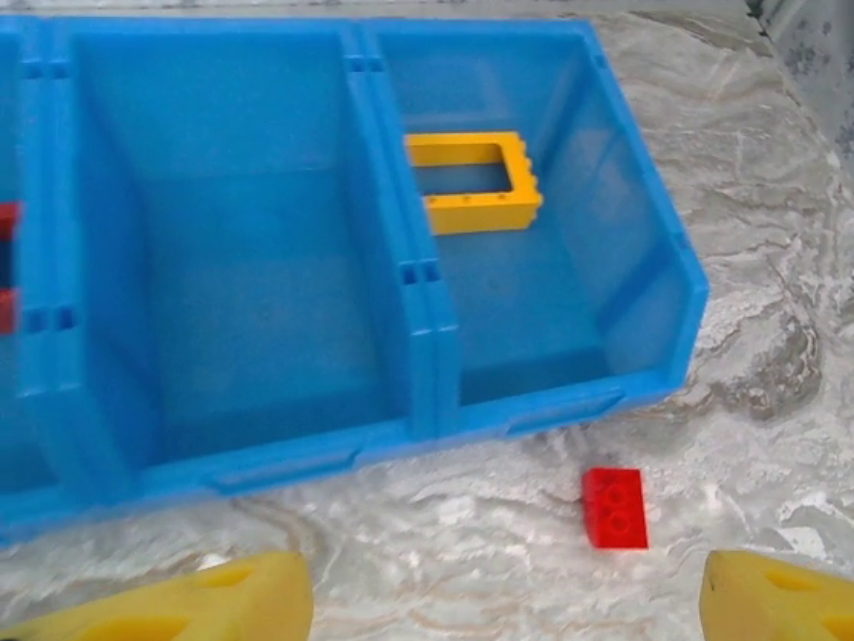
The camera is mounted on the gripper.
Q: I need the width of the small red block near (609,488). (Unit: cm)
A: 3.4 cm.
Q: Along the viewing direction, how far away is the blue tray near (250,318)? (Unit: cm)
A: 36.9 cm.
